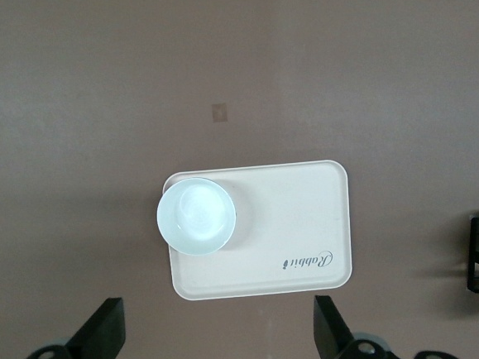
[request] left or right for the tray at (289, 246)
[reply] My answer: right.
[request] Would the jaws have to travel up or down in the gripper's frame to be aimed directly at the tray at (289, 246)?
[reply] Move the gripper down.
